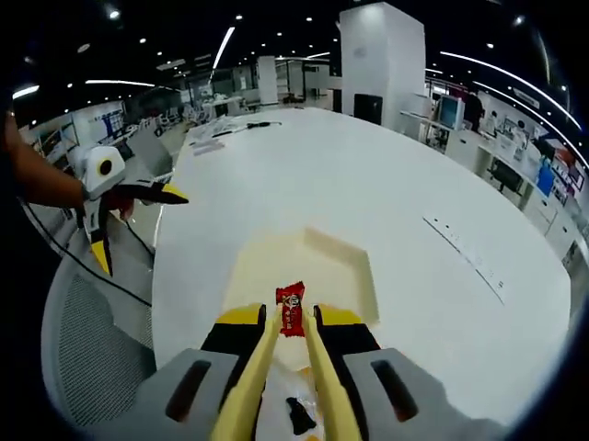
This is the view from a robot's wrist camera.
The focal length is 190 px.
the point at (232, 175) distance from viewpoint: 57 cm
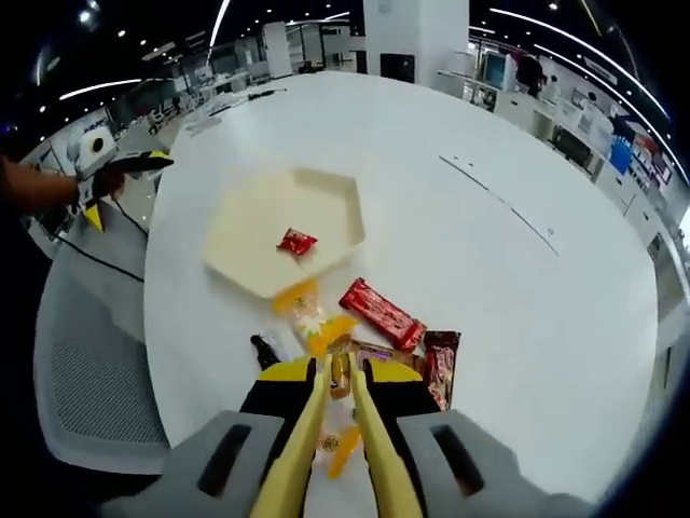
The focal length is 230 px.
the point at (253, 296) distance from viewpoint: 24 cm
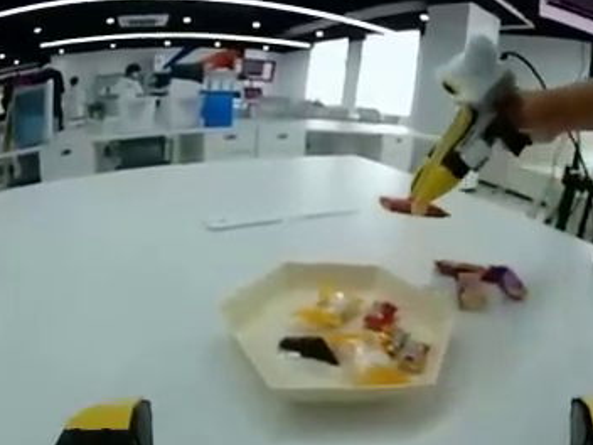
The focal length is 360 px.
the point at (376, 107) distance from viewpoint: 535 cm
